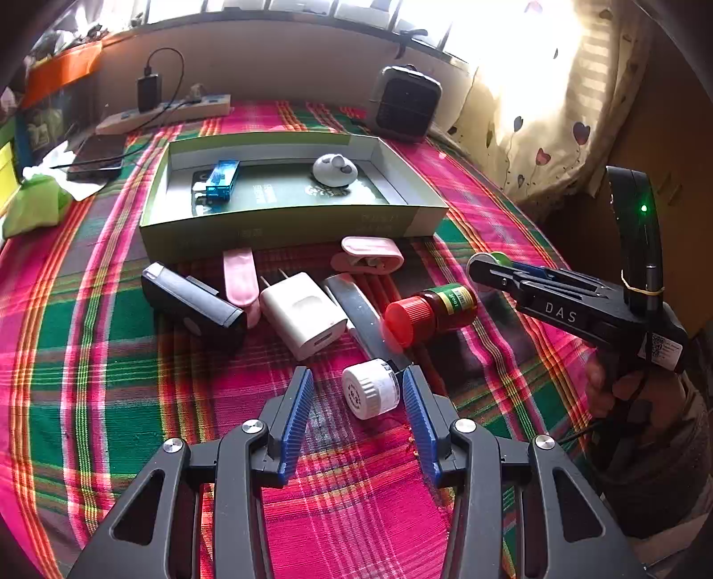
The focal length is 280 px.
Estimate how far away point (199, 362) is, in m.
0.125
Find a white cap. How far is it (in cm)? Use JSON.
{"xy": [371, 390], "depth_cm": 11.8}
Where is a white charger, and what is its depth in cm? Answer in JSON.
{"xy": [302, 313], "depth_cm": 13.8}
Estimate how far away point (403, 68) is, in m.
0.327
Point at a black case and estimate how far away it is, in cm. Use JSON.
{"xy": [191, 307], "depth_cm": 11.5}
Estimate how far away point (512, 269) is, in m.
0.171
